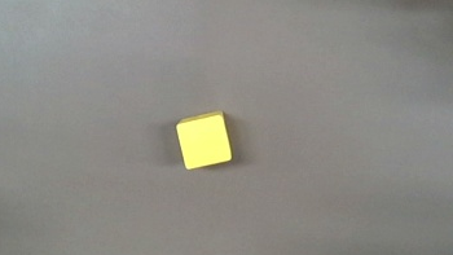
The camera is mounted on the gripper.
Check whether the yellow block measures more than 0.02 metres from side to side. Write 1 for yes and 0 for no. 1
